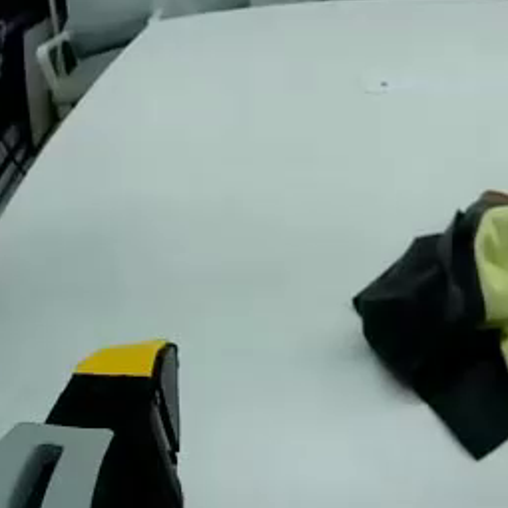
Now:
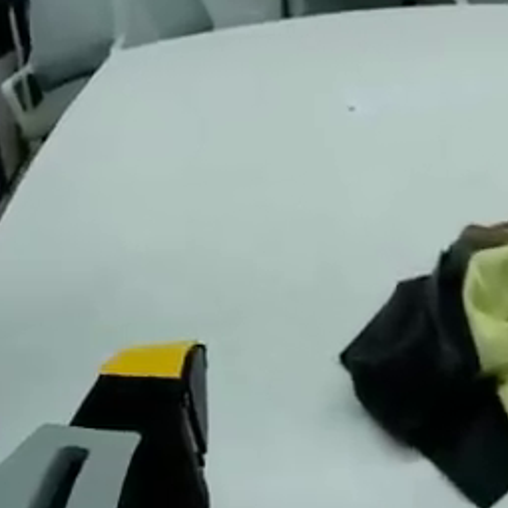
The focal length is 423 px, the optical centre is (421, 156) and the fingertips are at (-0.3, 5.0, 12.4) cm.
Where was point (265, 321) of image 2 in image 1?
[281, 270]
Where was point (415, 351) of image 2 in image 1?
[424, 299]
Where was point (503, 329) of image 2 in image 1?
out of view
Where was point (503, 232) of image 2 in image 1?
out of view
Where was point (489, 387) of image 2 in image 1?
[492, 339]
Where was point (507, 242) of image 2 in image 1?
out of view
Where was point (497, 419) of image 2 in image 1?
[497, 371]
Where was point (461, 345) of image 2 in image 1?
[468, 296]
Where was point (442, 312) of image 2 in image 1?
[453, 264]
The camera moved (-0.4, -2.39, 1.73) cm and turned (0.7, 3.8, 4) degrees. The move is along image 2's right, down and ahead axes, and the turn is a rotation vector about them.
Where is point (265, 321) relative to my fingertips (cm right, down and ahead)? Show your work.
Same point in image 1: (281, 270)
Lens distortion: too large to triangulate
Depth ~ 26.1 cm
Right of the camera ~ -10.7 cm
Down from the camera ~ 11.4 cm
From the fingertips = (right, down, depth) - fingertips = (-10.7, 11.4, 26.1) - (-0.3, 5.0, 12.4) = (-10.4, 6.4, 13.7) cm
Is that point where the fingertips would close? no
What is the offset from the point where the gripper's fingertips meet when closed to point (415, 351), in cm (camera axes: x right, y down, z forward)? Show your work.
Same point in image 1: (424, 299)
Lens distortion: too large to triangulate
Depth ~ 20.2 cm
Right of the camera ~ -0.3 cm
Down from the camera ~ 10.1 cm
From the fingertips = (right, down, depth) - fingertips = (-0.3, 10.1, 20.2) - (-0.3, 5.0, 12.4) = (0.0, 5.1, 7.8) cm
Is that point where the fingertips would close? no
